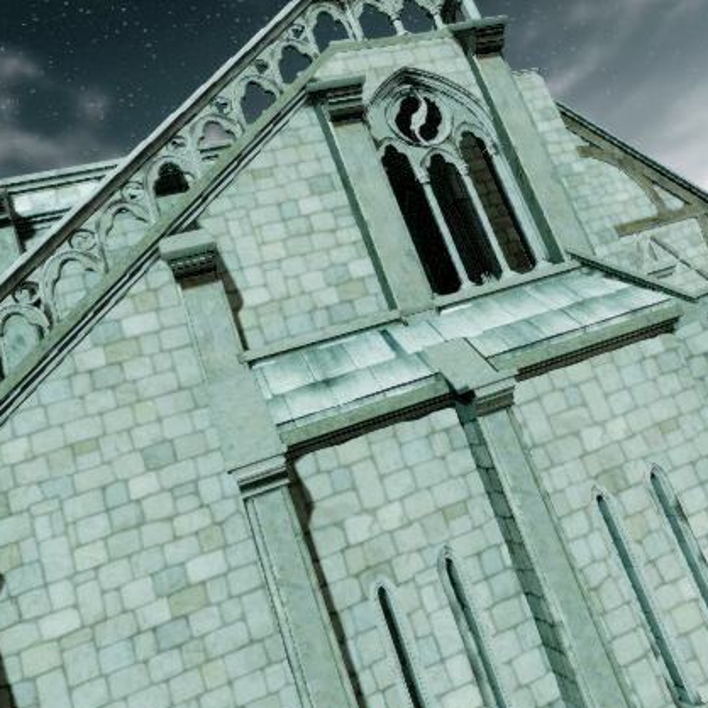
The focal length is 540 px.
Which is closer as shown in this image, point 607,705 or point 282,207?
point 607,705

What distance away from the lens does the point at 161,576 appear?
738 centimetres

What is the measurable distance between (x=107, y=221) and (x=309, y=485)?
17.0ft

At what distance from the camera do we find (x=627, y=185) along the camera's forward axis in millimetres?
14690

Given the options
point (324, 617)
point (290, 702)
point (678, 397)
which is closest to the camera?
point (324, 617)

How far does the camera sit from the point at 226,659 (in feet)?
23.8

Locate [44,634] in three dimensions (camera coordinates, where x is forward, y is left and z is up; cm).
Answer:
(698, 394, -357)

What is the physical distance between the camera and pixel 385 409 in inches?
286

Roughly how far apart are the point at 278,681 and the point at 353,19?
11229 millimetres

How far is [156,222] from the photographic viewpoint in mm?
8479

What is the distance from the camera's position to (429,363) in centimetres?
770

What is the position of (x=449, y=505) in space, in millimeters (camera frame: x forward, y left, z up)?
(7281, -1292, -2034)

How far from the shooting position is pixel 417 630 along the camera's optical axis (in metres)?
6.80

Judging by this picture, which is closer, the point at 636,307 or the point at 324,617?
the point at 324,617

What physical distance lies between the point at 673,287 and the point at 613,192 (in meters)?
7.12

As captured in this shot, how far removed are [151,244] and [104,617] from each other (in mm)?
5274

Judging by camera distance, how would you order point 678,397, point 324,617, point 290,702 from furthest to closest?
point 678,397 → point 290,702 → point 324,617

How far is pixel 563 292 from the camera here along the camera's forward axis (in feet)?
29.2

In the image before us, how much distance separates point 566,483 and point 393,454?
2.54 metres

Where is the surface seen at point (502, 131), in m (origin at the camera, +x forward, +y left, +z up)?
(10.03, -2.76, 4.15)

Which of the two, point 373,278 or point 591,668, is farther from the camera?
point 373,278

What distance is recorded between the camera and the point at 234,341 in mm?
7972

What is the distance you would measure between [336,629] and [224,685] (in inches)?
73.2
